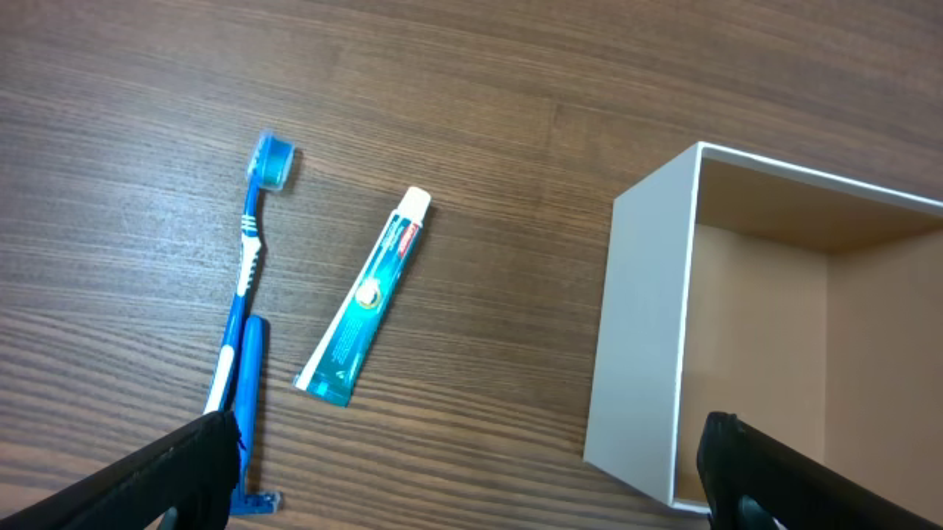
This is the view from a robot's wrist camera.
[request] Would the box at (771, 324) remain out of reach after the fingertips travel 24 centimetres straight toward it?
1) No
2) Yes
[reply] 2)
[request] In the photo, does the toothpaste tube need to be moved right or left to come in line with the stationary gripper?
1) right
2) left
[reply] 1)
[request] In the direction the gripper is pointing, would moving 26 centimetres leave the fingertips short of the toothpaste tube?
1) No
2) Yes
[reply] 1)
